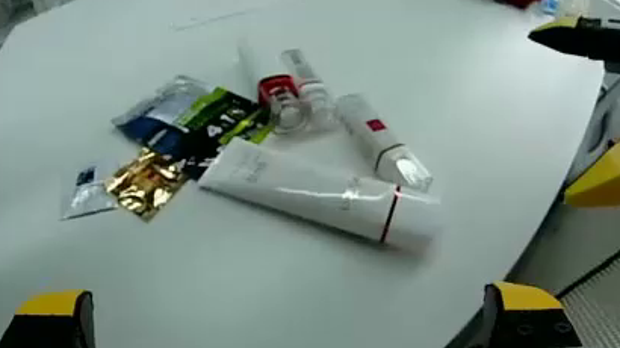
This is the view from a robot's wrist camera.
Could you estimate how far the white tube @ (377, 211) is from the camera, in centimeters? about 21.2 cm
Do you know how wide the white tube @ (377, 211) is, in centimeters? about 4.1 cm
